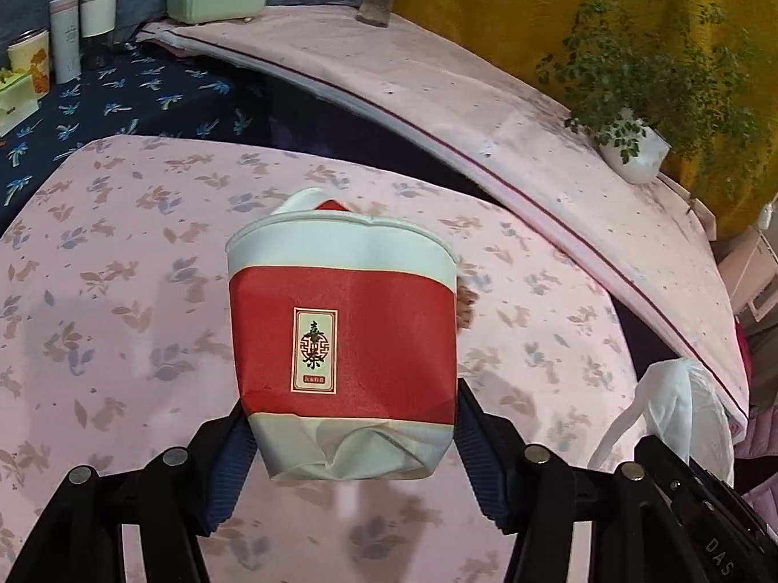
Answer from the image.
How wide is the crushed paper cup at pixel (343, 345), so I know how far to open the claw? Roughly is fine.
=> 0.07 m
